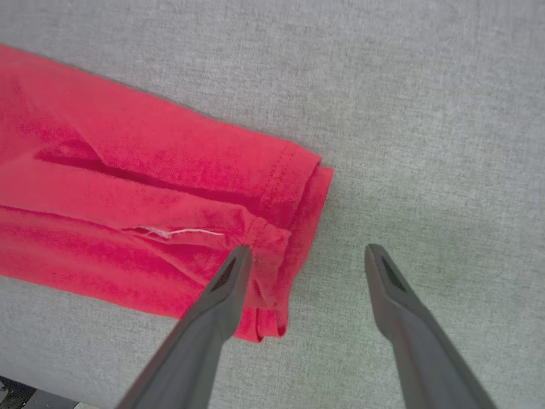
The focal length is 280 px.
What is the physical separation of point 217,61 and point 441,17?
12.1 centimetres

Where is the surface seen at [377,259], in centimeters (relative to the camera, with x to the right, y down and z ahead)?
(3.6, 1.9, 9.3)

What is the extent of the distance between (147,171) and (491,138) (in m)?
0.175

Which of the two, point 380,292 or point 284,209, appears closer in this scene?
point 380,292

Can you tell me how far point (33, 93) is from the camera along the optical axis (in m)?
0.152

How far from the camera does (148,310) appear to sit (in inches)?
6.36

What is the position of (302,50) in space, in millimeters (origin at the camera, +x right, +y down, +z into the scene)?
(16, -81, 145)

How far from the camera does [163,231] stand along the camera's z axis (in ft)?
0.457

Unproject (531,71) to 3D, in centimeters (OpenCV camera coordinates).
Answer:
(13.7, -7.1, 13.1)

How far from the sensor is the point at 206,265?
0.461 feet

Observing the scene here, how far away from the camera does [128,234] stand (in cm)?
14.9

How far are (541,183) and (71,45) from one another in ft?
0.876

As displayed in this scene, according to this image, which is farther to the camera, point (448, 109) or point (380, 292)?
point (448, 109)

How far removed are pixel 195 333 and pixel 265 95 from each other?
118 mm

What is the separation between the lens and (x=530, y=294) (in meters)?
0.130

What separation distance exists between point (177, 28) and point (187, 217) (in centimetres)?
10.5

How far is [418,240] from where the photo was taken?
13.7 cm

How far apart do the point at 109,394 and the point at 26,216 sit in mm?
117

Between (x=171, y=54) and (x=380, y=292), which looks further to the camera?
(x=171, y=54)

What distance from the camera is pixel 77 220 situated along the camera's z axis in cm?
15.3

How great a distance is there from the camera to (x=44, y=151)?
0.500 ft
